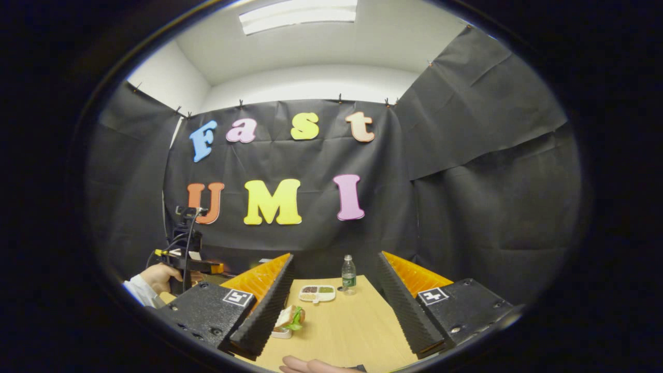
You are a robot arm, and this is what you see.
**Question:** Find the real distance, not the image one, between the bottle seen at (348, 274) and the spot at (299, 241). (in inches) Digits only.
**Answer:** 15.7

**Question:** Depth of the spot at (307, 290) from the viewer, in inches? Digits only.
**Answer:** 25.4

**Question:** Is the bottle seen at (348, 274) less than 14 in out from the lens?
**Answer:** no

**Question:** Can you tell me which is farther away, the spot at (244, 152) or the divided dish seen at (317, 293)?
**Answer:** spot at (244, 152)

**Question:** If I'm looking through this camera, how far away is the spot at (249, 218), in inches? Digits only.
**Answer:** 35.9

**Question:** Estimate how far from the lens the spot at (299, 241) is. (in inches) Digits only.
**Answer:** 36.2

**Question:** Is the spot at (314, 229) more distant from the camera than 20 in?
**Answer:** yes

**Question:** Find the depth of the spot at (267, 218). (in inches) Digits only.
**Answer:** 36.6

